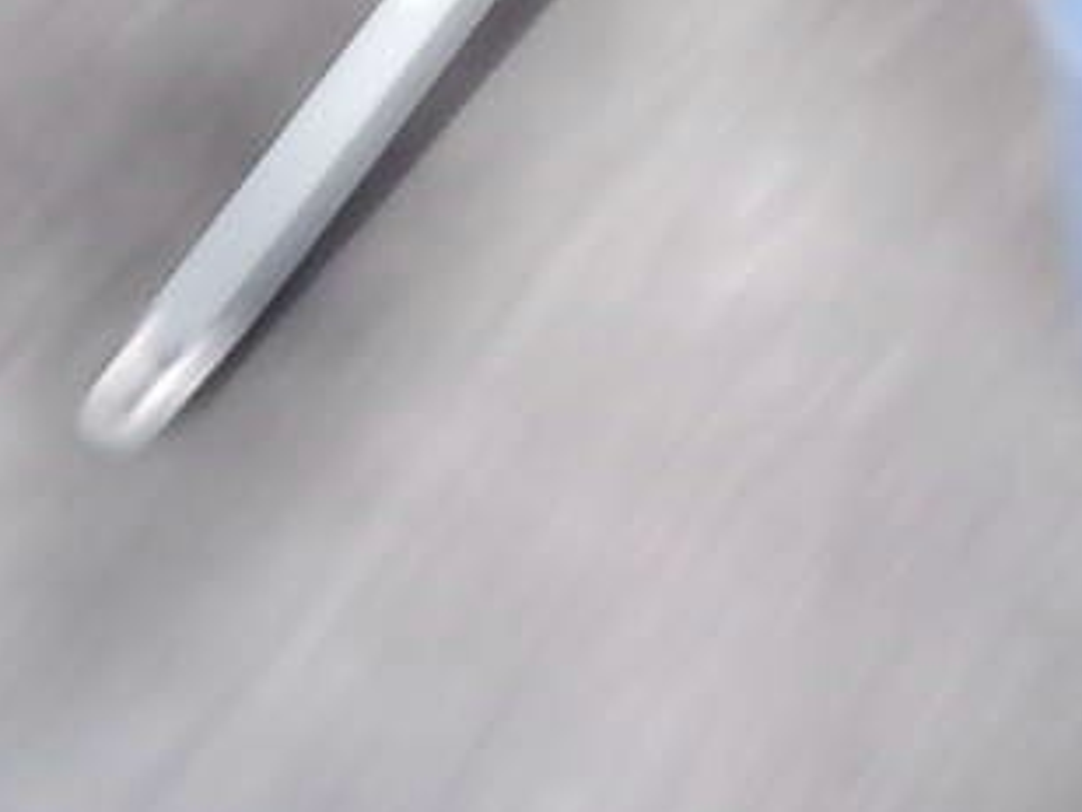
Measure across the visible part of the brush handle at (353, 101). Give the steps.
Physical size ≈ 1.9 cm
Opposite edges: (324, 79), (394, 132)
Apparent size = √((394 − 324)² + (132 − 79)²) = 88 px
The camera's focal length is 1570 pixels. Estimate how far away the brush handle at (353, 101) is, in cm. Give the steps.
Depth = focal length × physical size / apparent size = 1570 × 1.9 / 88 = 33.9 cm
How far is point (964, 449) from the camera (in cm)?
28.8
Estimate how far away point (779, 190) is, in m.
0.32
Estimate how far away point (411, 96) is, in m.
0.34
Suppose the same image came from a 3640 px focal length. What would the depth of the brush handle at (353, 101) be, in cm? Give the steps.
Depth = focal length × physical size / apparent size = 3640 × 1.9 / 88 = 78.6 cm
